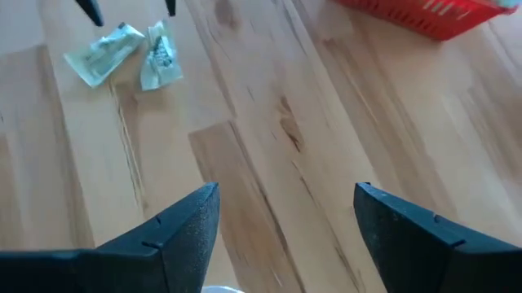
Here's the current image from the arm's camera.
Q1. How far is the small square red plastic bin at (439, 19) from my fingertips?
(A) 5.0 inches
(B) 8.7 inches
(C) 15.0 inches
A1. B

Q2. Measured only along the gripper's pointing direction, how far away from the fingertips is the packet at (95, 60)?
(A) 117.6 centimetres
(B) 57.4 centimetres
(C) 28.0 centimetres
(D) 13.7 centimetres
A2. D

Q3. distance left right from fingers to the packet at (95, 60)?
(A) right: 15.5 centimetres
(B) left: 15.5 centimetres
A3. B

